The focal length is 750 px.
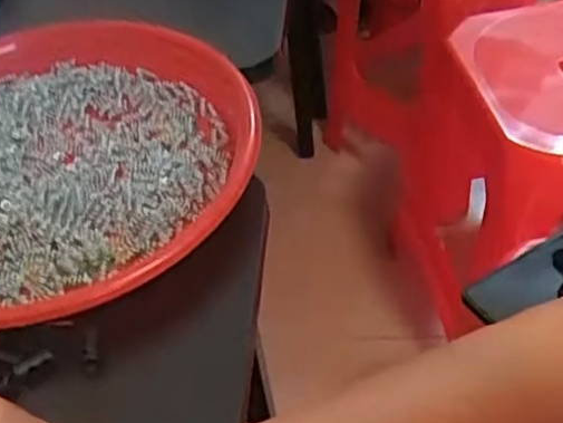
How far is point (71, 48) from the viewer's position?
1.630 ft

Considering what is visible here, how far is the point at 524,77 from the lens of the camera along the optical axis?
0.939m

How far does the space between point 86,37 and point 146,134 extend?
0.090m

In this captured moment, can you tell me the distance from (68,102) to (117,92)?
0.032 m

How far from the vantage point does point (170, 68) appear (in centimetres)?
48.2

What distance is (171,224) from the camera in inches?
15.69

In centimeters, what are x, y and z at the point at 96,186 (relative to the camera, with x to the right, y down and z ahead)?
(-10.2, -1.3, 41.8)

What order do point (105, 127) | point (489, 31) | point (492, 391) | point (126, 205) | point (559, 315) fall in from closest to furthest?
point (492, 391) → point (559, 315) → point (126, 205) → point (105, 127) → point (489, 31)

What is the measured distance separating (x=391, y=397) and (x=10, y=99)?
1.019 ft

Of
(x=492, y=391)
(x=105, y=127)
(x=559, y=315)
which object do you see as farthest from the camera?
(x=105, y=127)

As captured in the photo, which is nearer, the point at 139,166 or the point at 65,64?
the point at 139,166

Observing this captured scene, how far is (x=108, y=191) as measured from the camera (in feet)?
1.369

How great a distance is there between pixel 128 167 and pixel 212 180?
0.164ft

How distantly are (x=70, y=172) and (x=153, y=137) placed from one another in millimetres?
52

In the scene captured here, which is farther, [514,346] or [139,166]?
[139,166]

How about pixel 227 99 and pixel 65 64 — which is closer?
pixel 227 99

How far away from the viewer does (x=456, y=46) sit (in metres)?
1.015

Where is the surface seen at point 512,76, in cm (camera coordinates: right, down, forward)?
(29.0, -16.9, 94.8)

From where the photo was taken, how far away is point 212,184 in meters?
0.417

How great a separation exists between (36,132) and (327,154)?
1078mm

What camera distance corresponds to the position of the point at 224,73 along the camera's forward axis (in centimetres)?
45.3

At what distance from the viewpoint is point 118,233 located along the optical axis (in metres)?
0.398

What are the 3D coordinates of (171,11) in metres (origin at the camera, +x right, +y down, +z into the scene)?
(-0.140, -0.253, 0.968)
